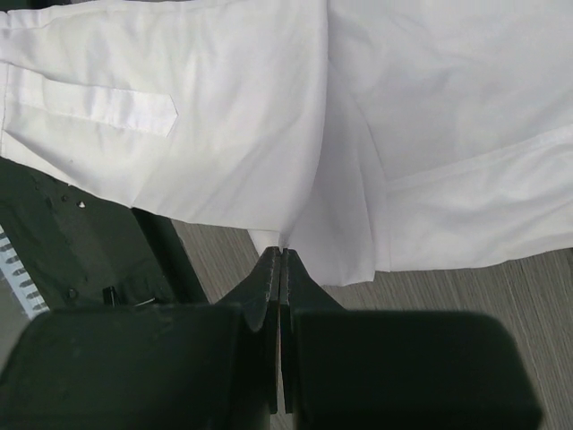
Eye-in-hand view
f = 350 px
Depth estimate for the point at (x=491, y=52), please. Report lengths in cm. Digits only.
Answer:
22.7
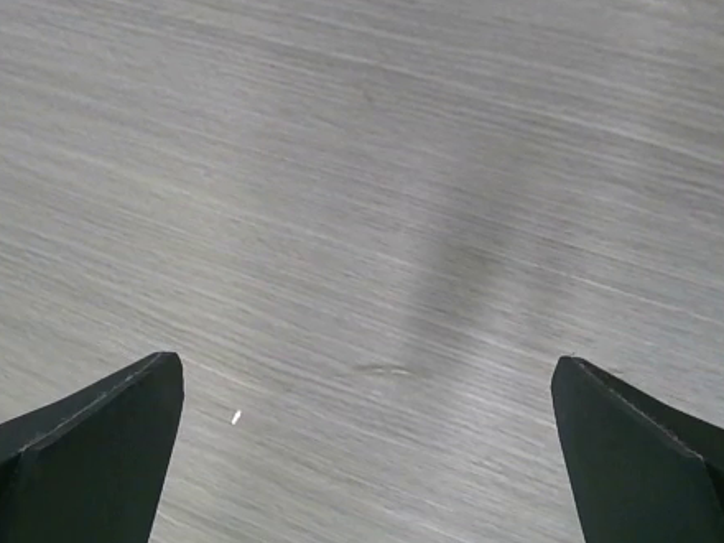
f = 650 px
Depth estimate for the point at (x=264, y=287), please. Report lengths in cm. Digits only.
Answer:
32.5
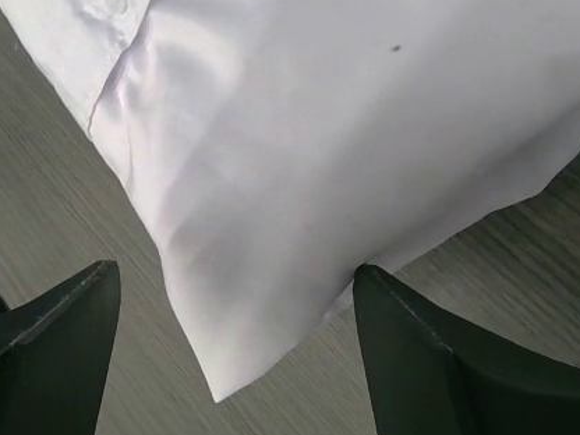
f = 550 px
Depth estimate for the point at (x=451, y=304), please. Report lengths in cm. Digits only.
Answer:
17.5
